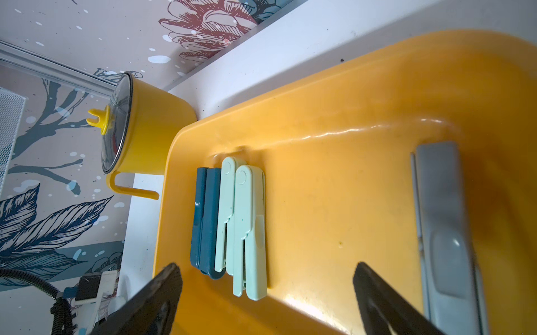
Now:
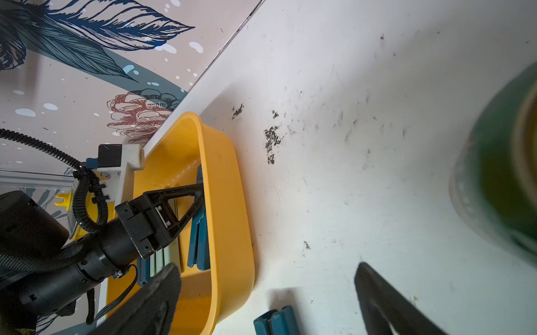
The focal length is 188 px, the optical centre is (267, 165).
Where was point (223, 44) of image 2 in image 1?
out of view
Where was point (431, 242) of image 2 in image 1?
out of view
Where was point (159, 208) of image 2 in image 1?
moved
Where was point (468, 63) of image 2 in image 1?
out of view
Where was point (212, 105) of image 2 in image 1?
[392, 30]
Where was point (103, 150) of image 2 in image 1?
moved
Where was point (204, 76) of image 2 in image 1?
out of view
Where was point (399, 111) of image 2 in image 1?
out of view
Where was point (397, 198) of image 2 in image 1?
out of view
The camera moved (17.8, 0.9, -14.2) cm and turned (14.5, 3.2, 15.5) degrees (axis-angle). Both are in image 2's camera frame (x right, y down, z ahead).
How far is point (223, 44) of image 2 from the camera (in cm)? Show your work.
In image 1: out of view, so can't triangulate
Depth: about 38.8 cm
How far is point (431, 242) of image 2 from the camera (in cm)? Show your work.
In image 1: out of view, so can't triangulate
Depth: about 13.3 cm
